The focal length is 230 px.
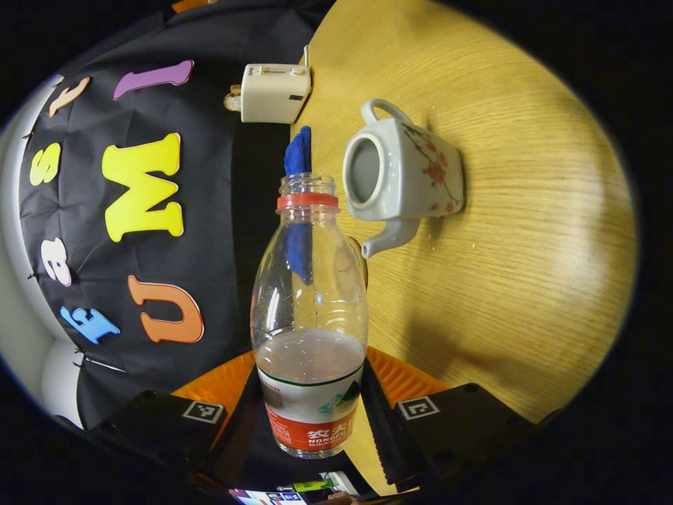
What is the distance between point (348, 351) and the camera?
0.09 metres

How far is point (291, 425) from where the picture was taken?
81mm

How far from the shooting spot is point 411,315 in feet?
0.51

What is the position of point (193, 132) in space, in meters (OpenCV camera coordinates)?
(-0.372, -0.373, 0.430)

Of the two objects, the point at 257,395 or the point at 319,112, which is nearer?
the point at 257,395

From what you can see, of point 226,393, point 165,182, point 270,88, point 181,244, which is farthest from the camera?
point 181,244

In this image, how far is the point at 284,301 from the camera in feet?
0.28

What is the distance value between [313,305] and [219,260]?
57.8cm

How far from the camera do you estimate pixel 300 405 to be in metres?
0.08

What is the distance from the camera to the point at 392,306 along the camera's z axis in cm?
17.8

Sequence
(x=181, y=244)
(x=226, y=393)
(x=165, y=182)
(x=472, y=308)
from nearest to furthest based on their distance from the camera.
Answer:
(x=226, y=393) < (x=472, y=308) < (x=165, y=182) < (x=181, y=244)

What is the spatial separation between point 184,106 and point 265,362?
0.71 meters

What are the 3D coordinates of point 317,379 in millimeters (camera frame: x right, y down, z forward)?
(-7, 61, 80)

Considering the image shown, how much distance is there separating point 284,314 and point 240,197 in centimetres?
54.6

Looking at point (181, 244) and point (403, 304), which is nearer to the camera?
point (403, 304)

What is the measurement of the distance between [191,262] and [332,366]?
0.62m

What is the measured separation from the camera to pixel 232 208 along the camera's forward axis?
0.54m

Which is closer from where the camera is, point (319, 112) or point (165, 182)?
point (319, 112)

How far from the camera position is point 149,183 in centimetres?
42.9

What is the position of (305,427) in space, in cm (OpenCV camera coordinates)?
(-1.3, 10.1, 8.0)

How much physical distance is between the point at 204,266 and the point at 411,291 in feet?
1.94

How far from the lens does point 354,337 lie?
93mm

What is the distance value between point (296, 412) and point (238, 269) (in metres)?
0.58
